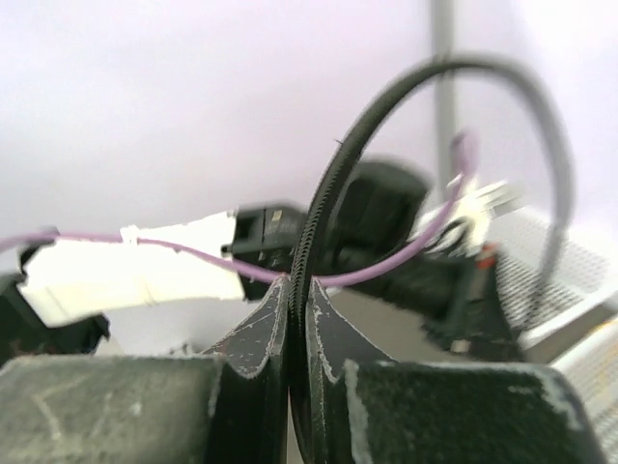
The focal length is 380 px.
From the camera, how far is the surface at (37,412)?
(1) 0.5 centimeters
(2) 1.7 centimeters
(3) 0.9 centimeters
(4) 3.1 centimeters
(4)
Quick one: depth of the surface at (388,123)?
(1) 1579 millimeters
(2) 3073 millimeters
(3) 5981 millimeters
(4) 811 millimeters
(4)
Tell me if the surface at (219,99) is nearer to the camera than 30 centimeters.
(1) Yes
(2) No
(2)
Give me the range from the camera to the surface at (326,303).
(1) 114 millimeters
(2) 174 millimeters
(1)
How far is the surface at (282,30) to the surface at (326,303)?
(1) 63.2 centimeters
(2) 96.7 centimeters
(1)
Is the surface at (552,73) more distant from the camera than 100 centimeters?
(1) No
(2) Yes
(1)
